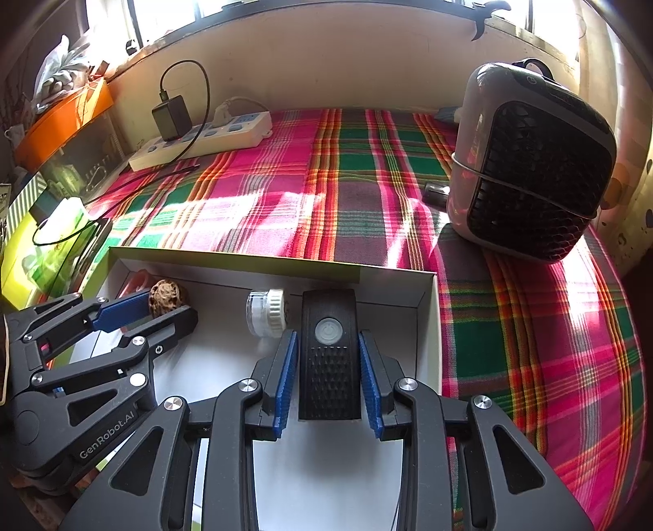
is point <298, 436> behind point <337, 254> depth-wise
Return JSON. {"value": false}
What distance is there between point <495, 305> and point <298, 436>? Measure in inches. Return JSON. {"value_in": 5.6}
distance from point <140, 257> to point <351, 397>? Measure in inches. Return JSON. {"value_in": 6.8}
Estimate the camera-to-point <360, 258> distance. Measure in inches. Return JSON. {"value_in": 6.5}
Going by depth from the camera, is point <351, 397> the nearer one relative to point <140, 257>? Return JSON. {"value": true}
